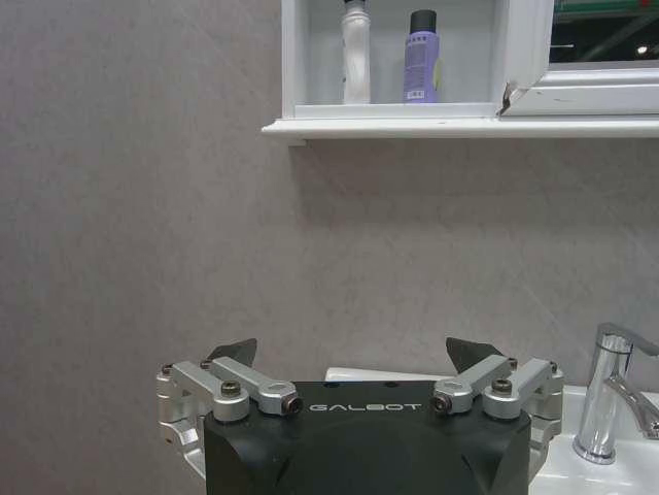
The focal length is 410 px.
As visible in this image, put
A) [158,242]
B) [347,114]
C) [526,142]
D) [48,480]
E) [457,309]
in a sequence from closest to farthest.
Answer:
1. [347,114]
2. [526,142]
3. [457,309]
4. [158,242]
5. [48,480]

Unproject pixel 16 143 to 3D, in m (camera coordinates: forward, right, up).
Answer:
(0.718, -0.568, 0.199)

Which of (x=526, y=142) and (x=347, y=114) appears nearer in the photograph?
(x=347, y=114)

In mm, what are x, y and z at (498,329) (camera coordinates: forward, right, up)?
(630, 261, -118)

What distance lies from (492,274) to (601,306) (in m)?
0.166

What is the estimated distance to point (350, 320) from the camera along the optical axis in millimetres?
666

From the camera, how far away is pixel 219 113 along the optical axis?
0.650 meters

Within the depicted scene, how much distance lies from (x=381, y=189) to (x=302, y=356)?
310 millimetres

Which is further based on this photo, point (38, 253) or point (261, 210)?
point (38, 253)

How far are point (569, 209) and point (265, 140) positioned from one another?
473 mm

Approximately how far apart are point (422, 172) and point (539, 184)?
6.63 inches

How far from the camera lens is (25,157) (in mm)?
720

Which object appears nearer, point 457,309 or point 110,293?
point 457,309

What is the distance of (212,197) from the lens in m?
0.673

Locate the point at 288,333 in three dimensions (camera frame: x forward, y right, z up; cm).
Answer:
(68.8, -7.4, -13.5)

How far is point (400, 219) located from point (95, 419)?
27.71 inches

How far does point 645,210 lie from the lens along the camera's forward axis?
0.570 m

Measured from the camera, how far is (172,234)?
2.282ft

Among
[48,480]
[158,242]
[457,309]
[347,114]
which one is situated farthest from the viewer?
[48,480]

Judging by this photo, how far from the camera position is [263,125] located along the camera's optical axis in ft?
2.106

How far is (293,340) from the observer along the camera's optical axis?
68.9 centimetres

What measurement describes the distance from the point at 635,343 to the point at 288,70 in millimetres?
547

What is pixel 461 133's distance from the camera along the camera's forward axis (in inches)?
19.18
